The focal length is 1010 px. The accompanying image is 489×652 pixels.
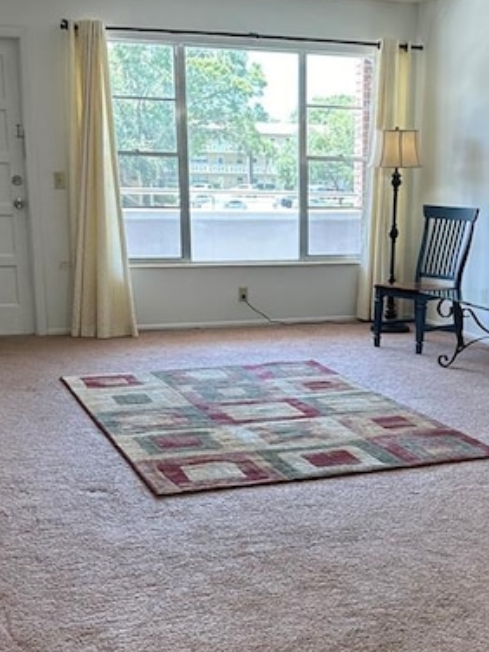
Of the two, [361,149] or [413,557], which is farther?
[361,149]

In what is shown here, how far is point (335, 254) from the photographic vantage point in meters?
8.12

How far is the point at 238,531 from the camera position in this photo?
3485mm

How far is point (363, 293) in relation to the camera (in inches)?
317

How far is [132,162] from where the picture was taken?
7.58m

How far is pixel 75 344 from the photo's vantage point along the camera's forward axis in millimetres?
7115

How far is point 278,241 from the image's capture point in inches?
315

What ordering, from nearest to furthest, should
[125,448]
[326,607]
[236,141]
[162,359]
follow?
1. [326,607]
2. [125,448]
3. [162,359]
4. [236,141]

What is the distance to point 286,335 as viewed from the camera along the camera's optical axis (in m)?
7.39

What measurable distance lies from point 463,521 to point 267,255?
15.3 ft

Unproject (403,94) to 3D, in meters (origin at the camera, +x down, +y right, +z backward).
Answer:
(-1.78, 1.24, -7.88)

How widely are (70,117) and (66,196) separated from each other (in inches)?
21.4

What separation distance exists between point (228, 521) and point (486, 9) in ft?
15.7

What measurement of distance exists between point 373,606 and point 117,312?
4.82m

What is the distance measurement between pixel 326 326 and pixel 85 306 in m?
1.80

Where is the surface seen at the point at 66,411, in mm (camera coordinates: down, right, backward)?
(441, -885, -5207)

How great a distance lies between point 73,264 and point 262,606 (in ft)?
16.0

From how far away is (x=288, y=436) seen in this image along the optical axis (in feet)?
15.2

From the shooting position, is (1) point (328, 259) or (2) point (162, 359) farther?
(1) point (328, 259)

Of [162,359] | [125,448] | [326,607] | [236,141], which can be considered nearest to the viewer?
[326,607]

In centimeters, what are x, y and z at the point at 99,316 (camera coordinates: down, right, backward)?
(-5, -101, -736)

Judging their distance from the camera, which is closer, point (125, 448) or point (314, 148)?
point (125, 448)

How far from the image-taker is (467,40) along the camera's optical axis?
7.28 metres
